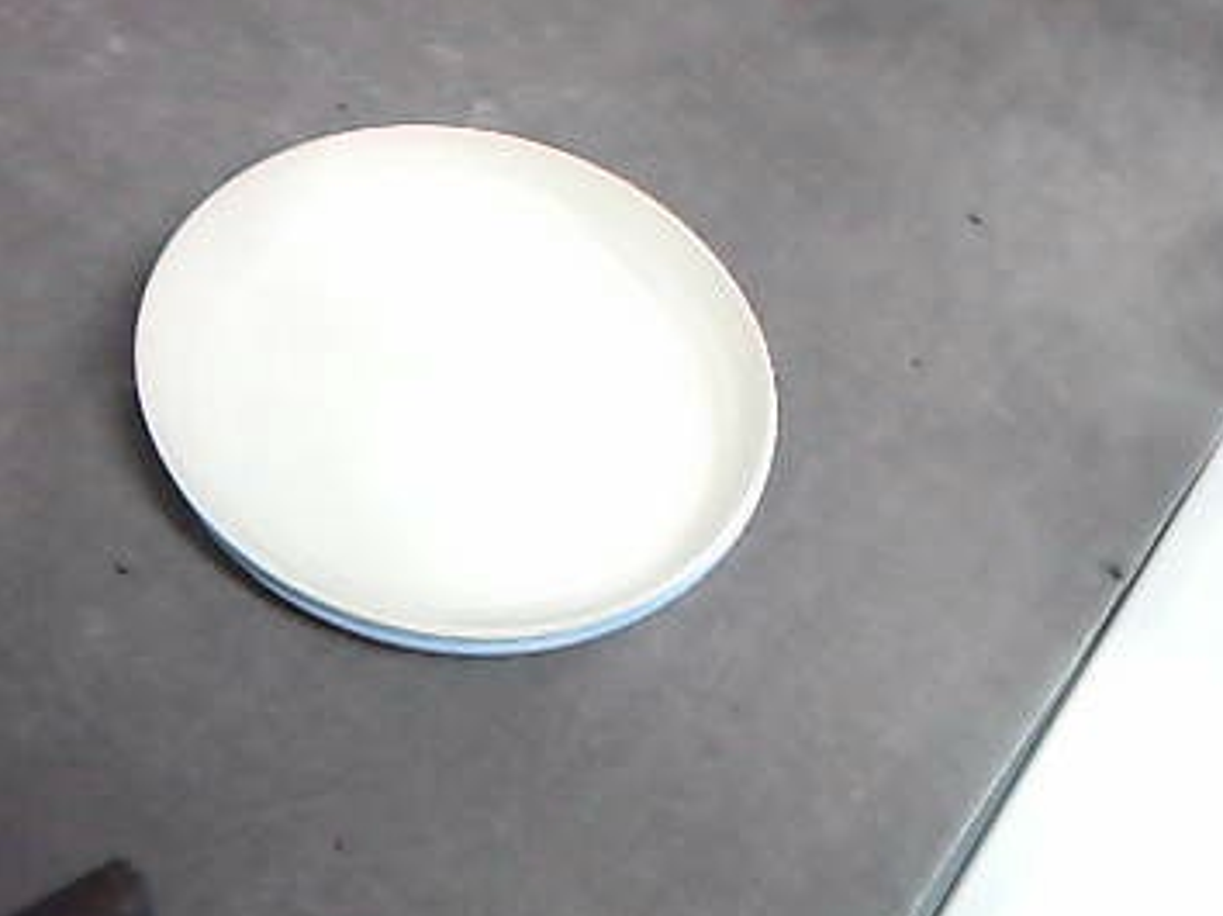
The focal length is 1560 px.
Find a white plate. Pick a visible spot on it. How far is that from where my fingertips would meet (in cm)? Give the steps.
Where the fingertips would meet: at (750, 897), depth ≈ 12.3 cm
White plate: at (454, 381), depth ≈ 52.9 cm
Ahead = object depth − fingertip depth = 52.9 − 12.3 = 40.6 cm
Right of the fingertips ≈ -9.7 cm
Down from the fingertips ≈ -7.6 cm
Straight-line distance = √(ahead² + right² + down²) = √(40.6² + (-9.7)² + (-7.6)²) = 42.4 cm
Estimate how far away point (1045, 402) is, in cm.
59.3
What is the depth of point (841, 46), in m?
0.666
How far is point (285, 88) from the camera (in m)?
0.592
